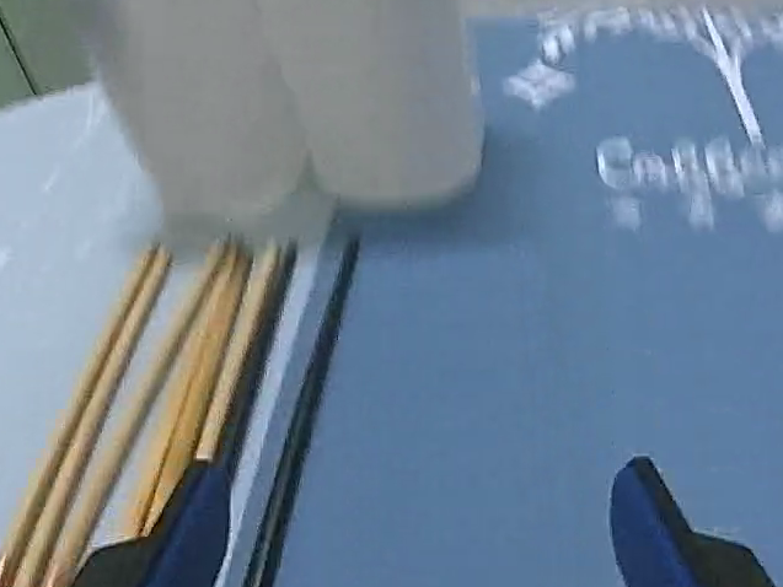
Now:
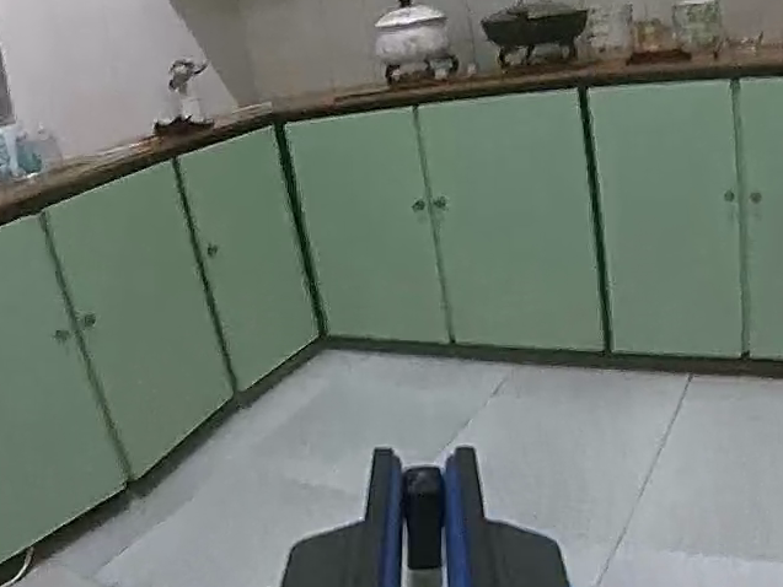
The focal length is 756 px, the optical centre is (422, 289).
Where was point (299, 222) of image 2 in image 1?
out of view
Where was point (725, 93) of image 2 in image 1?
out of view
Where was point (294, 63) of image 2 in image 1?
out of view
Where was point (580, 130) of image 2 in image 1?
out of view
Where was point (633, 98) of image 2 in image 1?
out of view
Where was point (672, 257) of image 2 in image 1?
out of view
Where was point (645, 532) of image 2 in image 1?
hidden
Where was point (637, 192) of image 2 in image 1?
out of view
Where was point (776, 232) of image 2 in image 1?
out of view
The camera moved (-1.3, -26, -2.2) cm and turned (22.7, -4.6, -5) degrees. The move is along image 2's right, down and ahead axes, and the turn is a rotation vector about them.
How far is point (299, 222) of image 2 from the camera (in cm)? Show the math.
Same point in image 1: out of view, so can't triangulate
Estimated depth ≈ 230.1 cm
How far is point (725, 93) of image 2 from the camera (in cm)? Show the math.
Same point in image 1: out of view, so can't triangulate
Estimated depth ≈ 155.7 cm
